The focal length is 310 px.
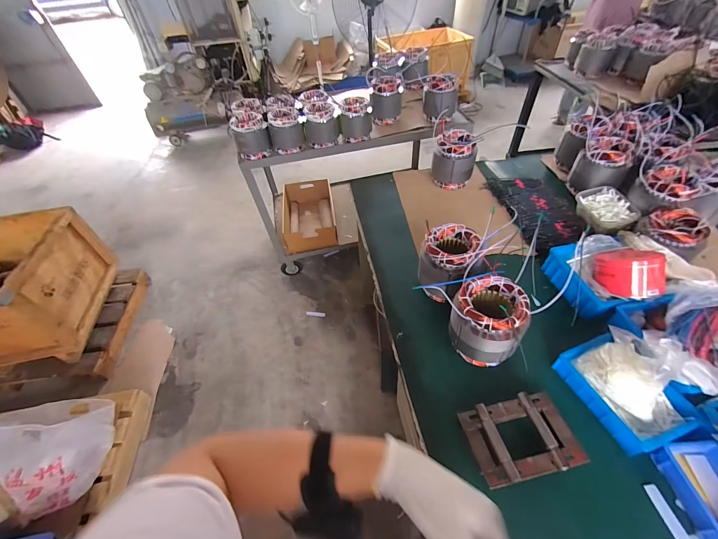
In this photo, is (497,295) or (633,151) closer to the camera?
(497,295)

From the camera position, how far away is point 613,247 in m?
0.828

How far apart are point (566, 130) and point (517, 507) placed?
1.309m

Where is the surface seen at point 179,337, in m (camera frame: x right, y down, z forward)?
(-1.051, 0.400, 1.809)

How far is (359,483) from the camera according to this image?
1.021 feet

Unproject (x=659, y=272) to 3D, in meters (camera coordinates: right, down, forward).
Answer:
(0.692, 0.006, 0.713)

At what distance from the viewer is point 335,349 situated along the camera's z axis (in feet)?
5.570

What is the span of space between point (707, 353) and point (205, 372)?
6.226ft

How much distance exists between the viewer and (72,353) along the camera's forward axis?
154.0 centimetres

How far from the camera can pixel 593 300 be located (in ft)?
2.456

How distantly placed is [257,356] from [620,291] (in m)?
1.582

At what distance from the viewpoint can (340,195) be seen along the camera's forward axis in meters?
2.081

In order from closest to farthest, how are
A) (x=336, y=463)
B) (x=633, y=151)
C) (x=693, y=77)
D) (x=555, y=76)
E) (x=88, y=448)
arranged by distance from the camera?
(x=336, y=463) → (x=633, y=151) → (x=88, y=448) → (x=693, y=77) → (x=555, y=76)

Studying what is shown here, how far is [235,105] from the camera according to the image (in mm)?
1450

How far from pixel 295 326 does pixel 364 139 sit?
1082 mm

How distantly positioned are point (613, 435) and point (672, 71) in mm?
1686

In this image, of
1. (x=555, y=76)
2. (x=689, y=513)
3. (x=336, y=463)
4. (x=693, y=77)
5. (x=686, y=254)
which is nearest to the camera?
(x=336, y=463)

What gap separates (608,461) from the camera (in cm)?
60.2

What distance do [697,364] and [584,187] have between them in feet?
2.503

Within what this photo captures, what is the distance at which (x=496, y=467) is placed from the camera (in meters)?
0.574

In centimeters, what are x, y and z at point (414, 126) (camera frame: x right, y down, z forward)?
(28.3, -73.6, 159.1)

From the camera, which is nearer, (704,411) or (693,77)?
(704,411)

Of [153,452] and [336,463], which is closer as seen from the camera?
[336,463]
